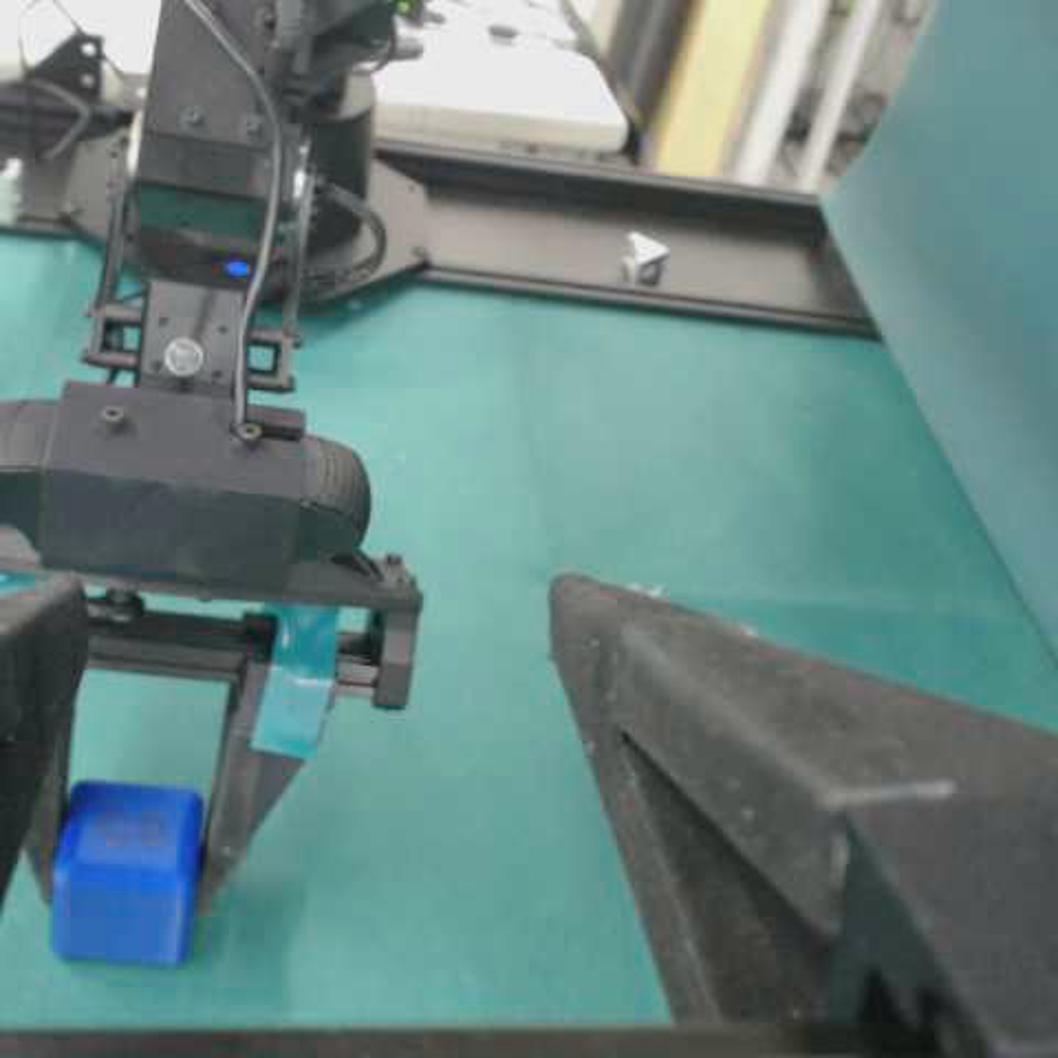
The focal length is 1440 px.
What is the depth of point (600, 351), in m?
0.733
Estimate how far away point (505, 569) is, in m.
0.588
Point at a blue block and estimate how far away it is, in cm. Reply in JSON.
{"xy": [128, 847], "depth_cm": 38.5}
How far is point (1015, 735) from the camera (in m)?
0.096
